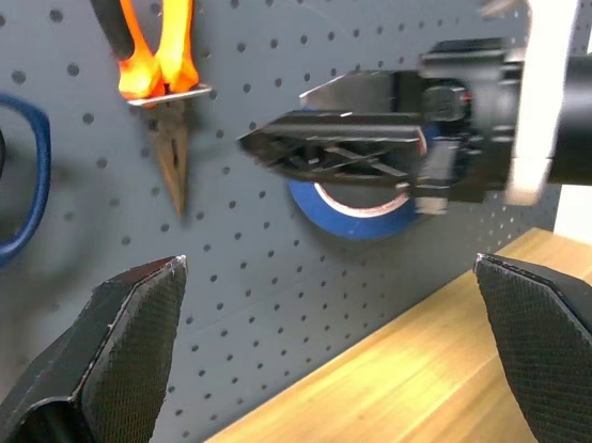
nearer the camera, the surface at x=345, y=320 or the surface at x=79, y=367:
the surface at x=79, y=367
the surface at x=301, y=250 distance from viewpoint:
0.359 metres
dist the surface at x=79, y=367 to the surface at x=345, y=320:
0.382 metres
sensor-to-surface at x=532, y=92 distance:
0.132 metres
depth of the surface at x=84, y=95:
0.224 metres
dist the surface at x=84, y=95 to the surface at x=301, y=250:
0.202 metres
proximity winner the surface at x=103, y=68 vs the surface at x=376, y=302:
the surface at x=103, y=68
